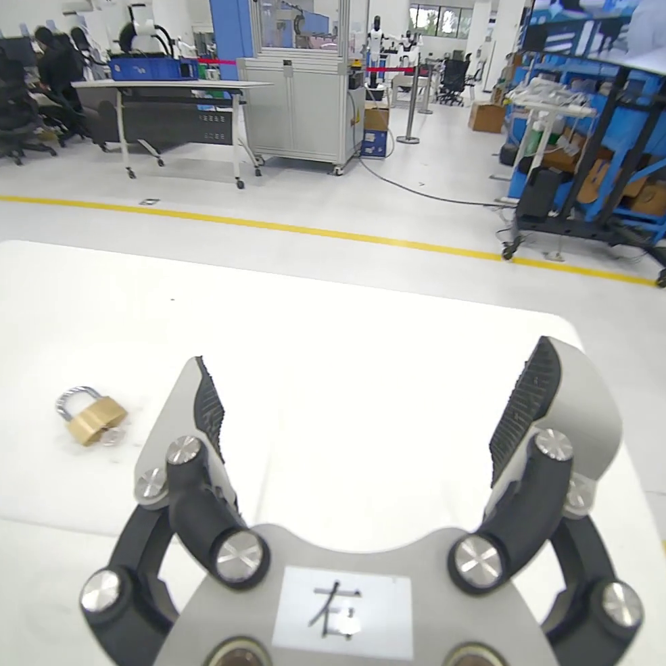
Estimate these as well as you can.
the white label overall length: 22 mm
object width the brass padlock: 47 mm
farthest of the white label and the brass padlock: The brass padlock
